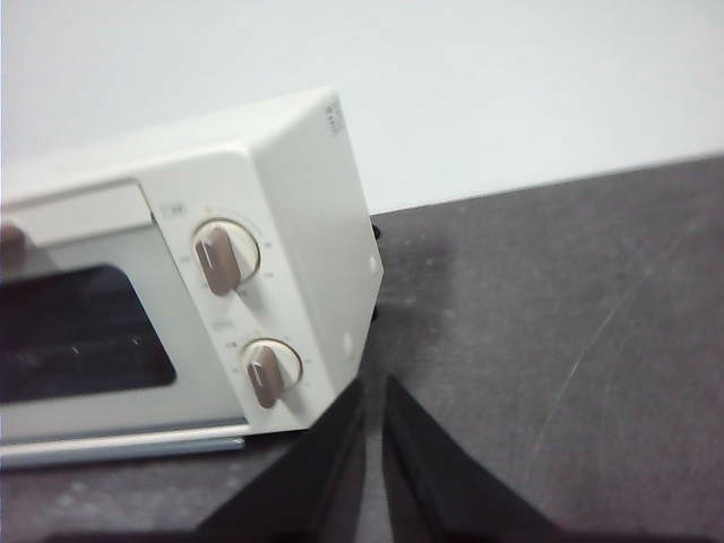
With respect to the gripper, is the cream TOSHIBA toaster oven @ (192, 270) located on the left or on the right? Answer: left
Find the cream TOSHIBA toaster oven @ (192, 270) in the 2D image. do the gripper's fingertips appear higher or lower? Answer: lower
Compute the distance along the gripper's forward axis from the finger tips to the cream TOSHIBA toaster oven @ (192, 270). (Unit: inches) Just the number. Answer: 6.2
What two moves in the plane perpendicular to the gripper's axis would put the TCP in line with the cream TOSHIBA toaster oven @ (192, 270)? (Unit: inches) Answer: left 3.9, down 1.2
